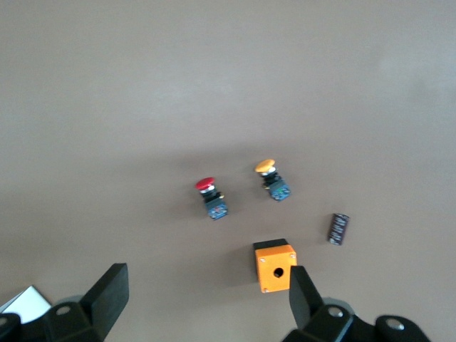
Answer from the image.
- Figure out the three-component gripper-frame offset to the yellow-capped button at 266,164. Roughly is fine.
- right 9 centimeters / up 3 centimeters / forward 37 centimeters
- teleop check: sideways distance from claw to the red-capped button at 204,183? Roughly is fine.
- left 3 centimeters
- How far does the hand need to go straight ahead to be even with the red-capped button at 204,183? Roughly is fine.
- 37 centimeters
